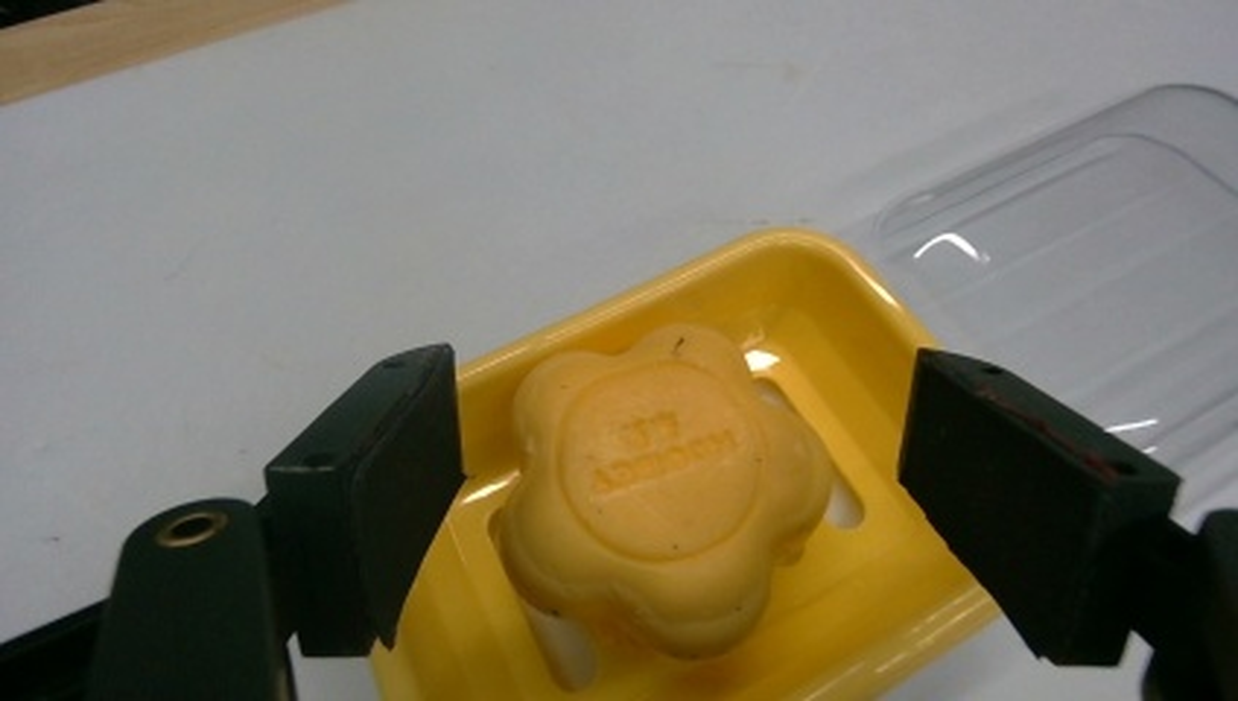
Question: The yellow flower-shaped soap bar: how wide in cm?
Answer: Approximately 5.7 centimetres

Question: whats closer to the camera the yellow soap dish or the yellow flower-shaped soap bar
Answer: The yellow flower-shaped soap bar

